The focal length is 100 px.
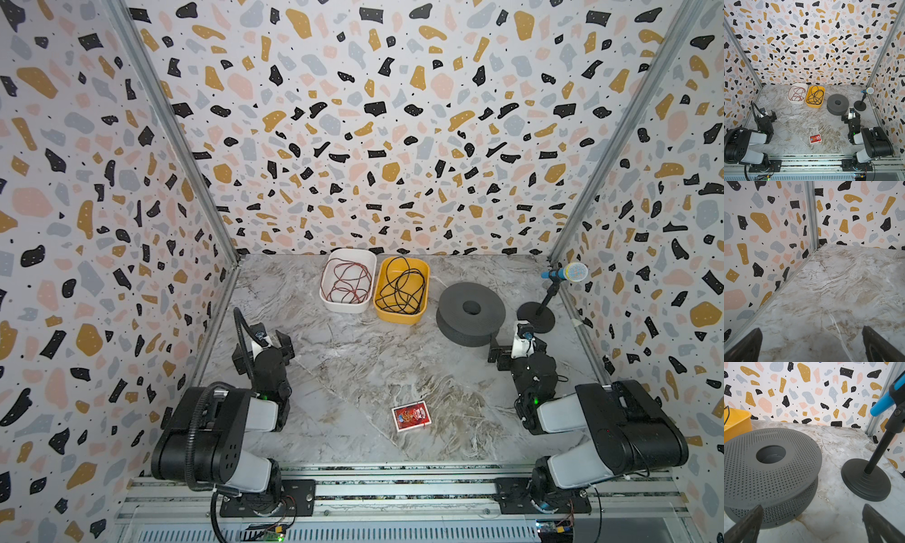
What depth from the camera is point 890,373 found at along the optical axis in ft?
1.282

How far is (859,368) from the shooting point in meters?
0.382

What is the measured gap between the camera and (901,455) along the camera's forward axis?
36.0cm

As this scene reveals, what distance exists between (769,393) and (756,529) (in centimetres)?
45.9

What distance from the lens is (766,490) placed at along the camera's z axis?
0.448 ft

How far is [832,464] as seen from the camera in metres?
0.289

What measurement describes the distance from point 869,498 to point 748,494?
0.220m

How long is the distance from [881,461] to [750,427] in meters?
0.430

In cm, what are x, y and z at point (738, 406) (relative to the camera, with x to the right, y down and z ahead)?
(-33.3, -18.8, 43.7)

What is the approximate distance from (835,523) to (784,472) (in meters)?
0.120

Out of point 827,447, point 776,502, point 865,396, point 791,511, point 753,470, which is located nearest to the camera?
point 776,502

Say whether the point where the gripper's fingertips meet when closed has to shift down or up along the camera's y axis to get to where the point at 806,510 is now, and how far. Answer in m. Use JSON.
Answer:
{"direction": "down", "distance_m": 0.051}

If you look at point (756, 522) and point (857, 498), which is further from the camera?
point (857, 498)

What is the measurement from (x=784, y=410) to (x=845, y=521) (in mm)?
440

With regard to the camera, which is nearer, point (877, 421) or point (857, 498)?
point (857, 498)

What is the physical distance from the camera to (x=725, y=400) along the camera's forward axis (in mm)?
422

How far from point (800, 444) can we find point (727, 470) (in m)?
0.133

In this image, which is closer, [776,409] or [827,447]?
[827,447]

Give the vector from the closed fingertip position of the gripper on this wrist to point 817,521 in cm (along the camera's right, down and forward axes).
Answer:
(0.8, 6.2, 8.3)

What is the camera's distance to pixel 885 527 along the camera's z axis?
0.225ft

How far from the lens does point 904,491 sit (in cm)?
24.6

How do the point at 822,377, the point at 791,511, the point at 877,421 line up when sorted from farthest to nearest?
the point at 877,421, the point at 822,377, the point at 791,511

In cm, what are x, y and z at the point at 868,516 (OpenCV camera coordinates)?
(4.5, 5.1, 8.7)

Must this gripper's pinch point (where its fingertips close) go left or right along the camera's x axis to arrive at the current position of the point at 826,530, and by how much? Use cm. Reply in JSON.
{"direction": "right", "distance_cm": 2.3}

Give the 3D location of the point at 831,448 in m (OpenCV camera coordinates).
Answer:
(0.058, -0.013, 0.347)

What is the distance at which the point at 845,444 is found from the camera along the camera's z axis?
37.4 centimetres

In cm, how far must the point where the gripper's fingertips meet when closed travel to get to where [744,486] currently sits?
10.3
